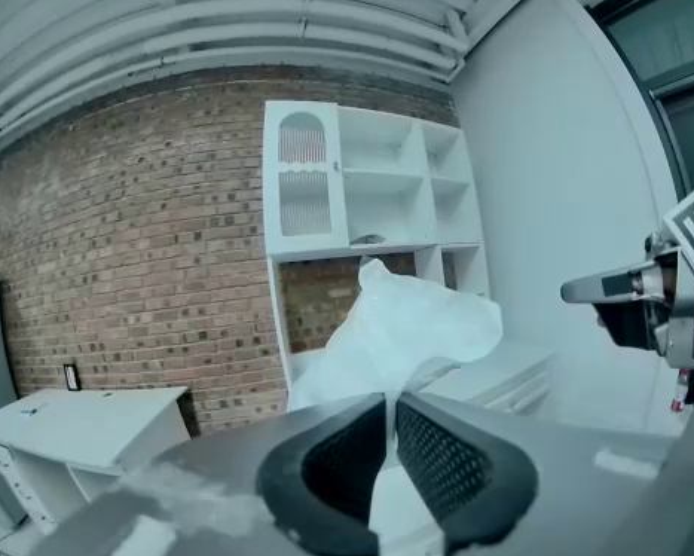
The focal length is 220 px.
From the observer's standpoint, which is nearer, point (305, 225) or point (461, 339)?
point (461, 339)

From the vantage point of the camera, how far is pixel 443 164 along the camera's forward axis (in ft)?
3.710

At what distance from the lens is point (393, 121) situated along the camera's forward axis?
3.030 feet

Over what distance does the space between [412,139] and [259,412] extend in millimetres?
1564

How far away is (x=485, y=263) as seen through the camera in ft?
3.187

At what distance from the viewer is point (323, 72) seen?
1.138 meters

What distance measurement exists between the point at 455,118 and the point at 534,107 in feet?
2.232

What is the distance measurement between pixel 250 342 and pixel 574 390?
5.300 feet

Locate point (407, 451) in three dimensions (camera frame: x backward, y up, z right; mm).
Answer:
(-91, -86, 27)

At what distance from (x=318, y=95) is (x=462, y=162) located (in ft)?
3.046

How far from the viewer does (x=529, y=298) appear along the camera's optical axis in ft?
3.121

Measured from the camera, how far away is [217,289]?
3.315 feet

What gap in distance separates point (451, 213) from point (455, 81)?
115.2 centimetres

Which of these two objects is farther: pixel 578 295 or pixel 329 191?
pixel 329 191

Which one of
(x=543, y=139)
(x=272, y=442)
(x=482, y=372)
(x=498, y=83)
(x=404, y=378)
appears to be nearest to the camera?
(x=272, y=442)

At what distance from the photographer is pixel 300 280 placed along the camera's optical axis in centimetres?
108.9

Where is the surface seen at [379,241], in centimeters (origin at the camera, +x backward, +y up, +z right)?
(-94.0, 15.6, 13.8)

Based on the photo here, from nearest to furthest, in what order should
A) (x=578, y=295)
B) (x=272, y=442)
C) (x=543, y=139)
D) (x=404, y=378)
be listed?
(x=272, y=442) < (x=404, y=378) < (x=578, y=295) < (x=543, y=139)

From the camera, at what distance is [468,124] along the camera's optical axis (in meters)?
1.210

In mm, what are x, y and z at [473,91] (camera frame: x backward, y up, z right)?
(-1105, 1292, 810)

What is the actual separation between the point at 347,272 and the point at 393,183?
1.614ft

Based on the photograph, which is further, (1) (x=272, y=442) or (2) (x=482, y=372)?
(2) (x=482, y=372)

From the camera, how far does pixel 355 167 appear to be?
3.583 feet
